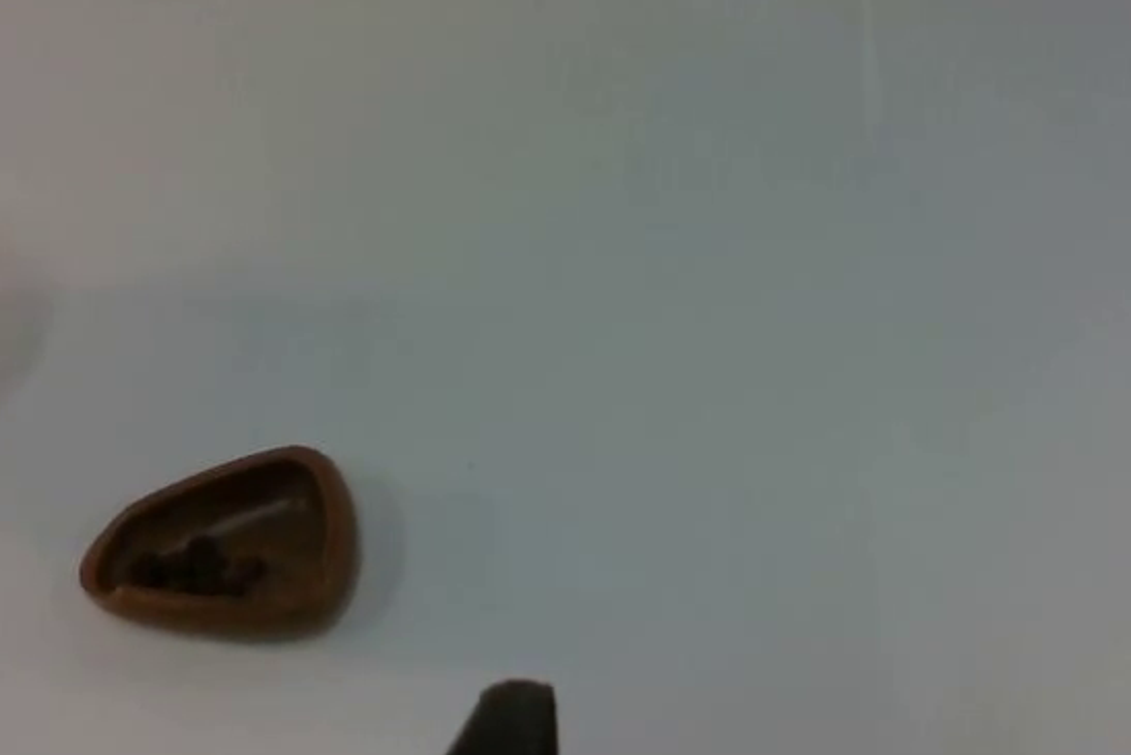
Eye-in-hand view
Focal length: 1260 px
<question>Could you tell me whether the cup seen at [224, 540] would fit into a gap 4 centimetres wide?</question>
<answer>No.</answer>
